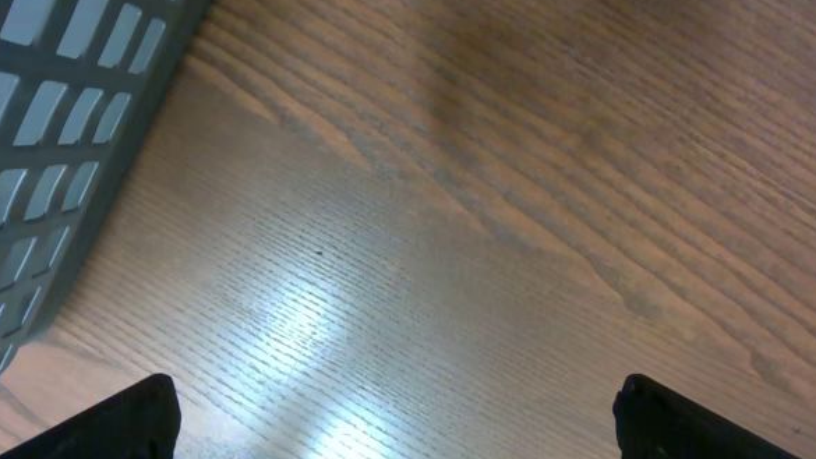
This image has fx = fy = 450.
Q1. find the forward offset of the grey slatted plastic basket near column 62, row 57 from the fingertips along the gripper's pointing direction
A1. about 9.5 centimetres

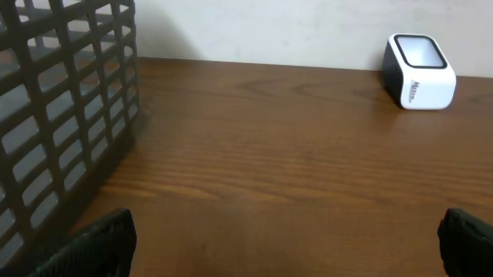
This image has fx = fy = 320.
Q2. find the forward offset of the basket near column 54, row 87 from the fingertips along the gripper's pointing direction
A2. about 13.2 centimetres

